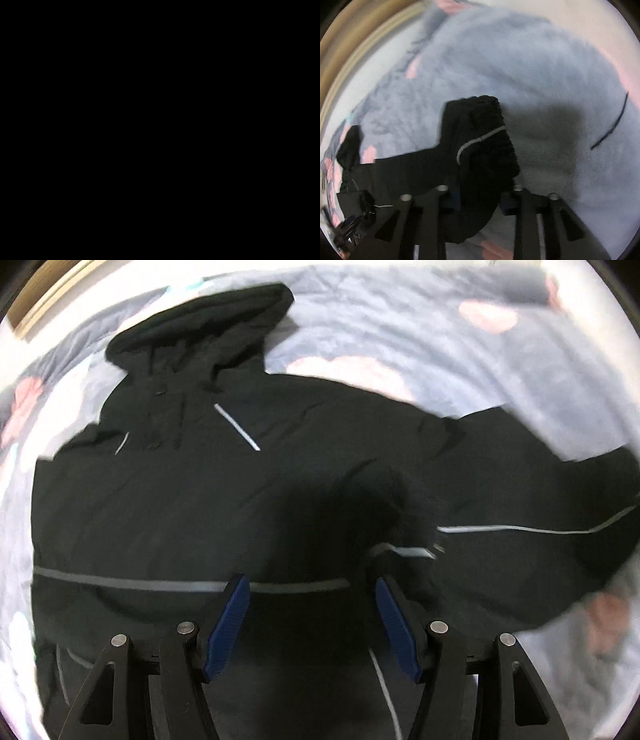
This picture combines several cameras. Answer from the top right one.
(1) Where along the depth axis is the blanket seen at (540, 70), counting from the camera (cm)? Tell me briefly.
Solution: 10.8 cm, roughly.
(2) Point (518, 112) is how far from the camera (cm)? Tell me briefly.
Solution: The depth is 12.9 cm.
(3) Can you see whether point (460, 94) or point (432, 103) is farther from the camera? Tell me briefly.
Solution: Farther: point (432, 103)
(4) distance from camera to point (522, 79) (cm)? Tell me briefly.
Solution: About 12.0 cm from the camera.
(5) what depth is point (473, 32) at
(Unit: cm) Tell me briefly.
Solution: Point (473, 32) sits about 16.5 cm away.
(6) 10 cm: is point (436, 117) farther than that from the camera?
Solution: Yes.
